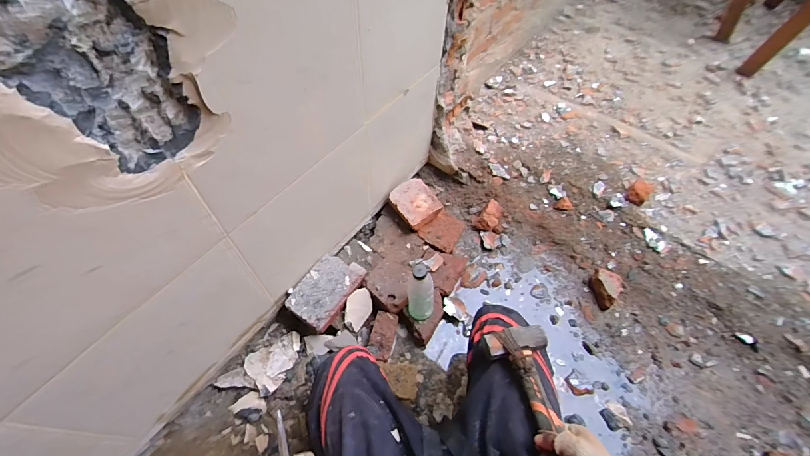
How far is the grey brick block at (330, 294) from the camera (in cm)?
87.8
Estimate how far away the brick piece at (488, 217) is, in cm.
104.7
